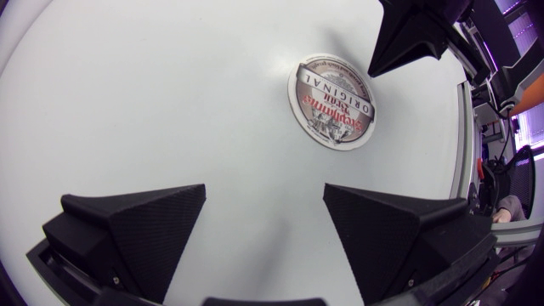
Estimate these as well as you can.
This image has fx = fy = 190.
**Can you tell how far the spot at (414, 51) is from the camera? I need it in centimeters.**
Looks like 13.2 cm.

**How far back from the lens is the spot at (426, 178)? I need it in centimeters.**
Roughly 18.3 cm from the viewpoint.

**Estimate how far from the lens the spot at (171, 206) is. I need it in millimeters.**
Roughly 73 mm from the viewpoint.

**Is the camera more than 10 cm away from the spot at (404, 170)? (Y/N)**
Y

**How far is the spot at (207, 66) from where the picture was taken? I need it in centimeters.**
I'd say 15.5 cm.

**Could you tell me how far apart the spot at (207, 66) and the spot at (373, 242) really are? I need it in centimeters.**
The distance is about 16.9 cm.

